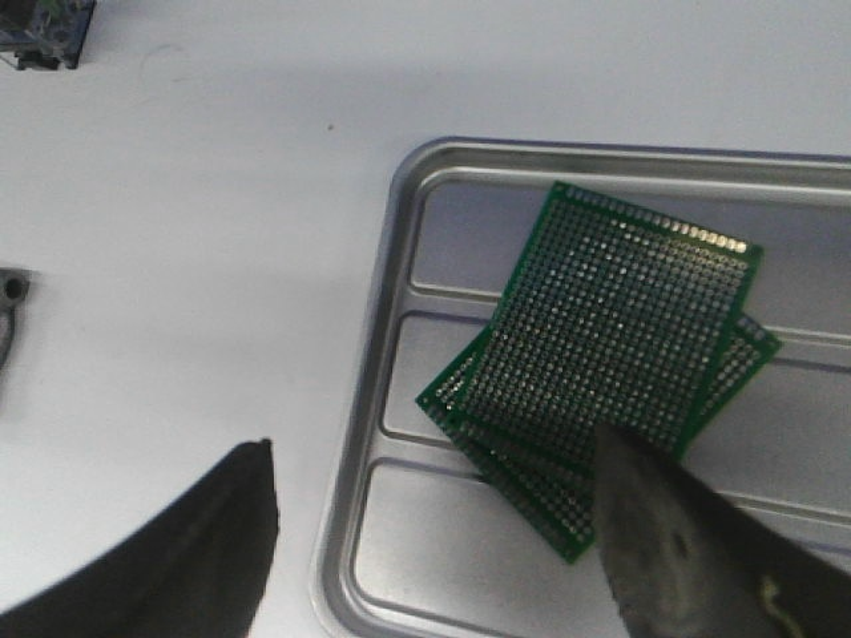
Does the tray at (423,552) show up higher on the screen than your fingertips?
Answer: no
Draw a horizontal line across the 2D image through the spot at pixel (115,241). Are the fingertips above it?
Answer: no
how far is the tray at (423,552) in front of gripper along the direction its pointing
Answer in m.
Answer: about 0.048 m
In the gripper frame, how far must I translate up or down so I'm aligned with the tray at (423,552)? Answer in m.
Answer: 0.057 m down
